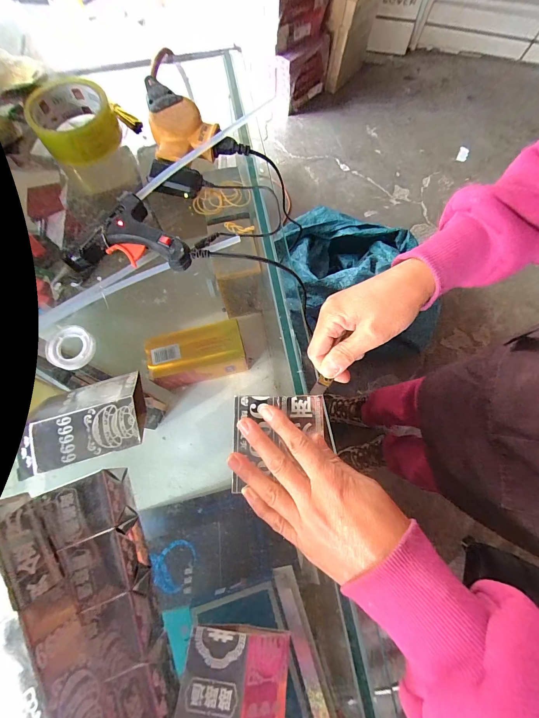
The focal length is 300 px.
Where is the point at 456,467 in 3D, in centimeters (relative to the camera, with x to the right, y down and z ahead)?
(32.4, 18.9, 52.7)

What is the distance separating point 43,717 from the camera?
0.158 meters

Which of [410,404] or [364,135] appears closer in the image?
[410,404]

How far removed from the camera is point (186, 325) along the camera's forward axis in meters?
0.588

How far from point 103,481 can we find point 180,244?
21.8 cm

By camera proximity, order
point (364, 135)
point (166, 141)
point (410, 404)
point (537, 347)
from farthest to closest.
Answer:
point (364, 135) > point (410, 404) > point (537, 347) > point (166, 141)

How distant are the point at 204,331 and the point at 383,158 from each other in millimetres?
1493

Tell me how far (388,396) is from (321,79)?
1.515m

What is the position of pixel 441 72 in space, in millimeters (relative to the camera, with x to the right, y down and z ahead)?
(870, -1446, 1531)

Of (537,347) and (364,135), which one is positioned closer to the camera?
(537,347)

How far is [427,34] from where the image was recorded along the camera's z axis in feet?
4.830

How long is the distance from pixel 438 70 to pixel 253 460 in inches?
85.68

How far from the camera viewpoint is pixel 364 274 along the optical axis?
2.847 feet

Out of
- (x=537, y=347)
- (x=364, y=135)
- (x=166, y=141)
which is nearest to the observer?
(x=166, y=141)

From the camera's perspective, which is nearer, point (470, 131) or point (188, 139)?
point (188, 139)

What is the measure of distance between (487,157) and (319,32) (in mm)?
939

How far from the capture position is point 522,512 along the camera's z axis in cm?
40.8

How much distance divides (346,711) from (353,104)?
6.632 feet

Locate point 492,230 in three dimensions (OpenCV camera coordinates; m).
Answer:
(0.170, -0.098, 0.232)

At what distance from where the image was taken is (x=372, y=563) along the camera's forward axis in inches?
8.04

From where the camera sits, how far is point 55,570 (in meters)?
0.205

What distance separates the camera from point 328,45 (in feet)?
4.190

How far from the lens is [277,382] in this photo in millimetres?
525
